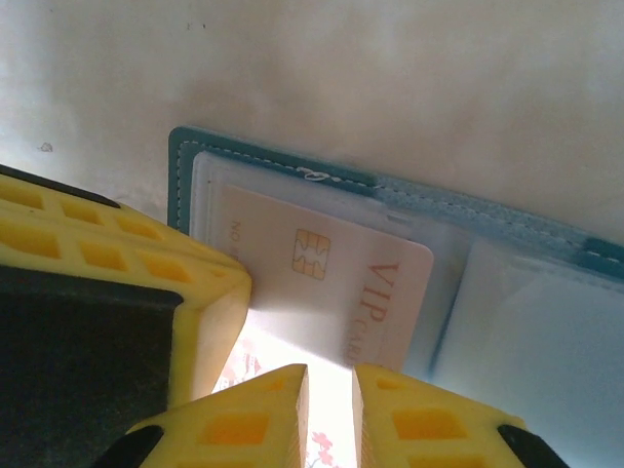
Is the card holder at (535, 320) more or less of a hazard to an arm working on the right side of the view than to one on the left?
more

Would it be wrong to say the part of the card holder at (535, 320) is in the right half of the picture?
no

